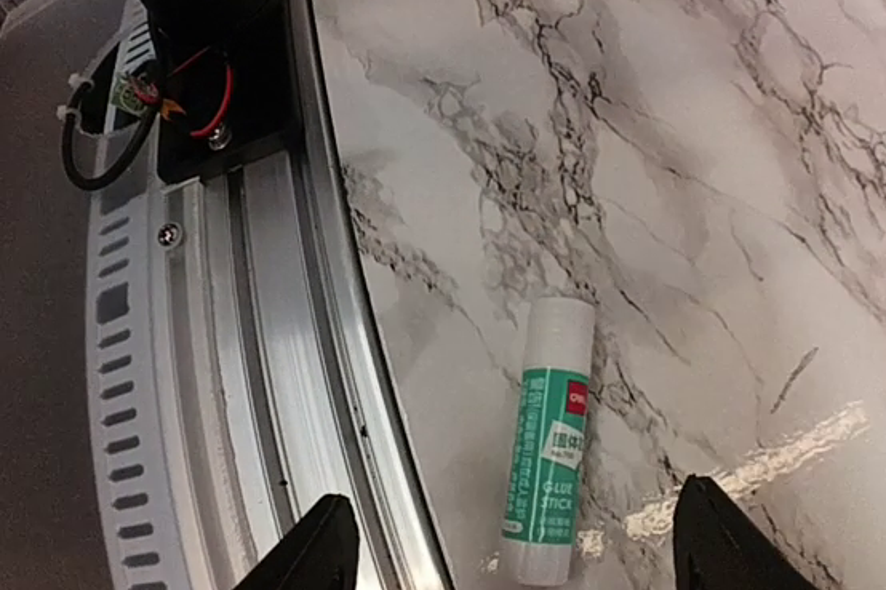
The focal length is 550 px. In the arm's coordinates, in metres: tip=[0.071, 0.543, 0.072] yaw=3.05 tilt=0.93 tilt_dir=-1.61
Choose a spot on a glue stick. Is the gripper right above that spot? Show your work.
Glue stick: pixel (538, 531)
Spot straight below the gripper: (514, 518)
Error right in the image ≈ 0.005 m
Error up in the image ≈ -0.004 m
Image right, in the arm's axes = (cos(yaw), sin(yaw)) = (cos(3.05), sin(3.05)) = (-0.996, 0.091)
Image up, in the arm's axes = (-sin(yaw), cos(yaw)) = (-0.091, -0.996)
Move = error right · image right + error up · image up = 0.005 · (-0.996, 0.091) + (-0.004) · (-0.091, -0.996) = (-0.005, 0.004) m
New position = tip + move = (0.071, 0.543) + (-0.005, 0.004) = (0.066, 0.547) m
Length of the move = √((-0.005)² + 0.004²) = 0.006 m
Lined up (within 0.02 m)? 0.006 < 0.02, so yes
